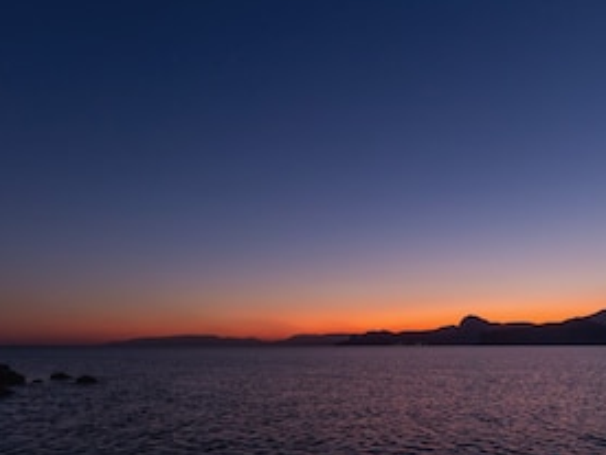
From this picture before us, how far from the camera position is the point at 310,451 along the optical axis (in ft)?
124

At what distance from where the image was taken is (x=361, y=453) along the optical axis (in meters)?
37.0

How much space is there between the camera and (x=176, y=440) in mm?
41628

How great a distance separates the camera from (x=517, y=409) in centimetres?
5961

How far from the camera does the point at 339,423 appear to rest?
51574 millimetres

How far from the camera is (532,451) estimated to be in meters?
37.1

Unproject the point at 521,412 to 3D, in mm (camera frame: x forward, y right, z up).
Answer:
(57803, 20096, -17170)

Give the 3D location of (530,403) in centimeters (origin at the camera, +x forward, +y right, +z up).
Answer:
(6552, 2368, -1854)

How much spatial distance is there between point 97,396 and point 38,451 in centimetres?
4016

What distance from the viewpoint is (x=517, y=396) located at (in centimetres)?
7325

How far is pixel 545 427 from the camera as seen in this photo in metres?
47.5

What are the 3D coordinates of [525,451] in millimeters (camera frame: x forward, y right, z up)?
(37146, 13192, -13389)

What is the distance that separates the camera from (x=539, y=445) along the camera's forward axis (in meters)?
39.5
